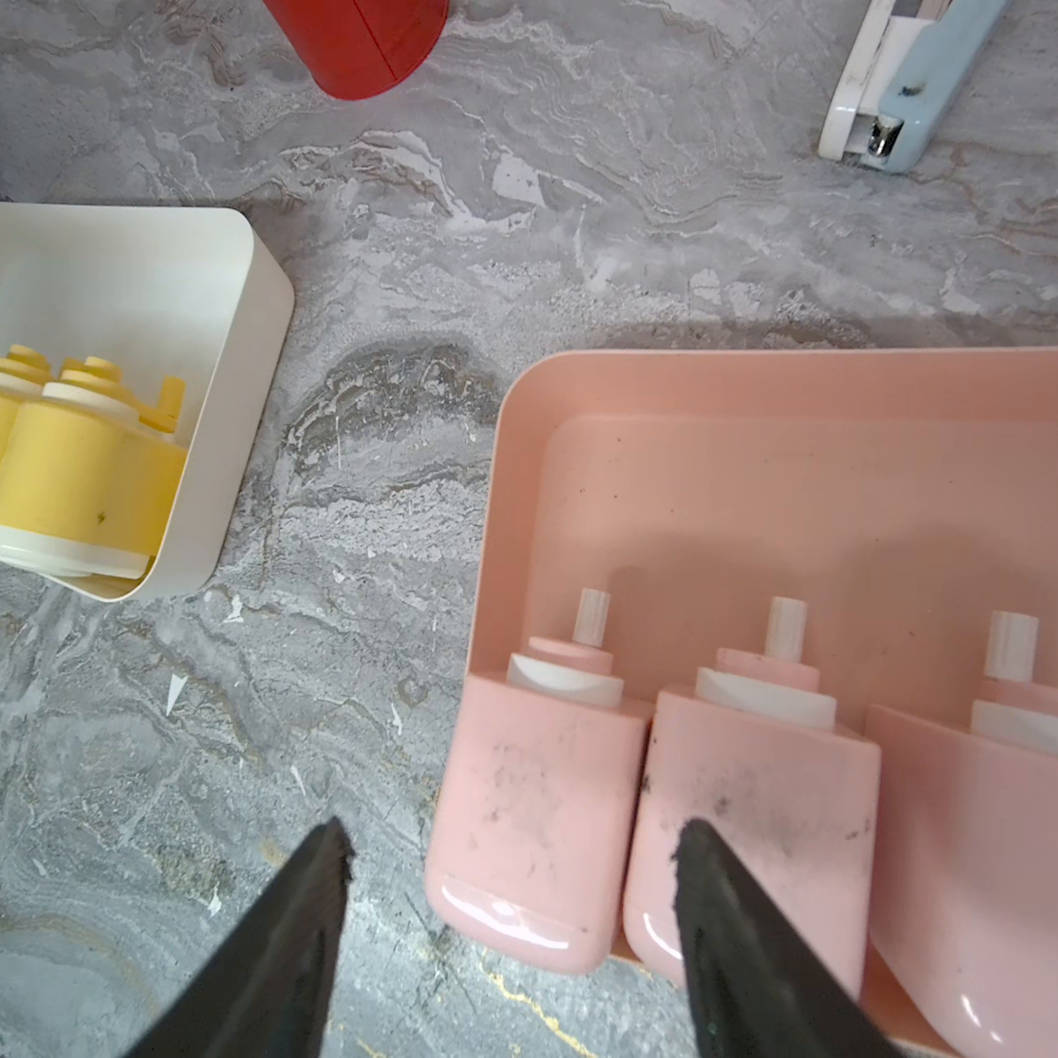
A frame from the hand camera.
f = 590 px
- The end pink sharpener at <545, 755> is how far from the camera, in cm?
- Depth: 15.7 centimetres.
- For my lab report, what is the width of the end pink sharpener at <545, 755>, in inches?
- 2.0 inches or so.
